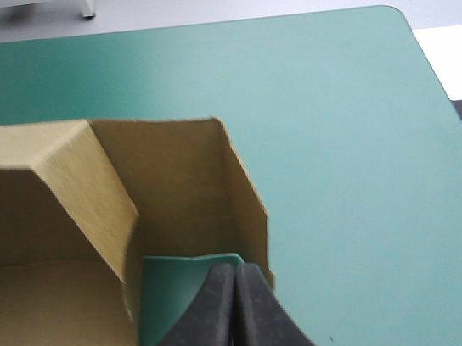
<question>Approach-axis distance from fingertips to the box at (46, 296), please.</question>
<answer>around 240 millimeters</answer>
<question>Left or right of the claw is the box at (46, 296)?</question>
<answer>left</answer>
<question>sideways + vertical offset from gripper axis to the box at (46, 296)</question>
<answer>left: 179 millimeters; down: 173 millimeters</answer>
